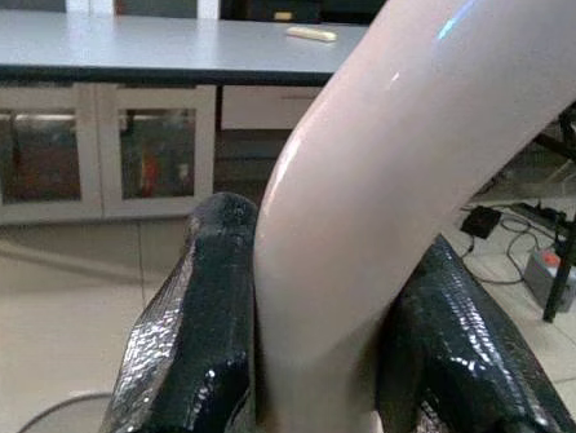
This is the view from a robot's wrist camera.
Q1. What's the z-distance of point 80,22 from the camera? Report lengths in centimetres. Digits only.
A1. 109.6

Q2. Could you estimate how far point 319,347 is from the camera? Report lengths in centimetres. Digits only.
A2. 6.9

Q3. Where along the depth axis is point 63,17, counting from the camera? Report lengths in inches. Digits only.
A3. 44.7

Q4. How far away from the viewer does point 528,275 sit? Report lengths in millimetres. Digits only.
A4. 1456

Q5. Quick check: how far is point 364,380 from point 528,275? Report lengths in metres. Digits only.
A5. 1.528

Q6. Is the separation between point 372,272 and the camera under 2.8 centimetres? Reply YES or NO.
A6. NO.

